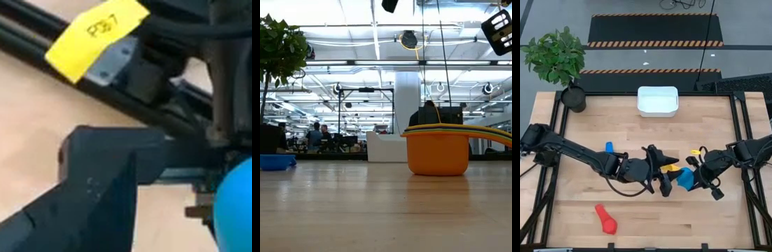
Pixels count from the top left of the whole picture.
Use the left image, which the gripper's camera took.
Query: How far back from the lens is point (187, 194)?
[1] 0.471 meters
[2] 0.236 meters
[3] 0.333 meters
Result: [1] 0.471 meters
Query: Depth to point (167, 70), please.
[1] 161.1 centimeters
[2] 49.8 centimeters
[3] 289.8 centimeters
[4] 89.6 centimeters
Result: [2] 49.8 centimeters
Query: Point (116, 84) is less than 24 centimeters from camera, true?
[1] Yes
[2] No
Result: [2] No
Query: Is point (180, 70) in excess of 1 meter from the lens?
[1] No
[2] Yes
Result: [1] No
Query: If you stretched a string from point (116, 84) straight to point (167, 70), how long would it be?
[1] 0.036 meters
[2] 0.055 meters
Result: [2] 0.055 meters
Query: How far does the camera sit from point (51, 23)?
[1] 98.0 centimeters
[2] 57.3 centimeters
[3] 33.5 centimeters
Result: [2] 57.3 centimeters
